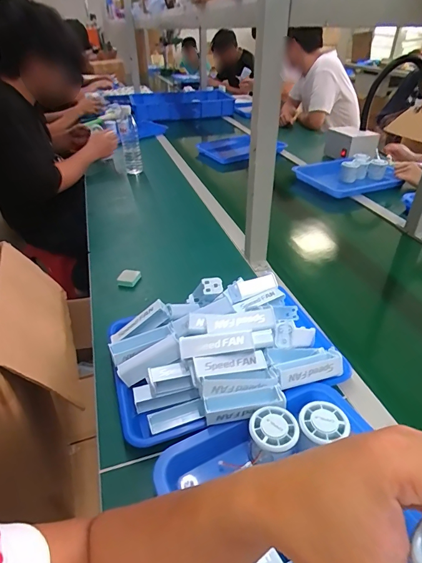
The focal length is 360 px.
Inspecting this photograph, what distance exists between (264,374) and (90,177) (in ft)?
3.68

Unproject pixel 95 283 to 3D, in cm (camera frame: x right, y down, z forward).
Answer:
(-25.7, 0.3, 80.5)

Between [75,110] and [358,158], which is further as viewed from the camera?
[75,110]

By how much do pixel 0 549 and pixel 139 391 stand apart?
0.900 ft

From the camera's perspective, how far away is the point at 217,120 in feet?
7.19

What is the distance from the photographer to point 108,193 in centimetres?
119.2

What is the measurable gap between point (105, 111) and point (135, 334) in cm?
188.6

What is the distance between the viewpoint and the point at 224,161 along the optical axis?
147.9 centimetres

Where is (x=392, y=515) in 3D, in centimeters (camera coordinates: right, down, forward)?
(7.7, 10.0, 15.4)

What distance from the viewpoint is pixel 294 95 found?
2.04 meters

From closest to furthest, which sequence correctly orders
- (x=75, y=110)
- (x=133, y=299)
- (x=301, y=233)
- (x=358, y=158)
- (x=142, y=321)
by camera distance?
(x=142, y=321), (x=133, y=299), (x=358, y=158), (x=75, y=110), (x=301, y=233)

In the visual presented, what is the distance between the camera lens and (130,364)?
52.9 cm

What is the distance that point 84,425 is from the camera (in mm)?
824

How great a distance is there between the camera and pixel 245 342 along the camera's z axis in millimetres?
486

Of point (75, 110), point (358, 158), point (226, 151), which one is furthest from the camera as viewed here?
point (75, 110)

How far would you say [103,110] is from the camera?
81.37 inches

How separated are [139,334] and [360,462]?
1.426 ft

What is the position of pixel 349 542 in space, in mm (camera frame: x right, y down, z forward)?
(62, 116, 161)

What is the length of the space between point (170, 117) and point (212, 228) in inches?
59.06

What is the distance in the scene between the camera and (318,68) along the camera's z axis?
1.79m

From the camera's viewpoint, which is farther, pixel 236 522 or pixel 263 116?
pixel 263 116

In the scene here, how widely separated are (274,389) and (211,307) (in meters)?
0.17

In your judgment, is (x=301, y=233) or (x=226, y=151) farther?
(x=301, y=233)
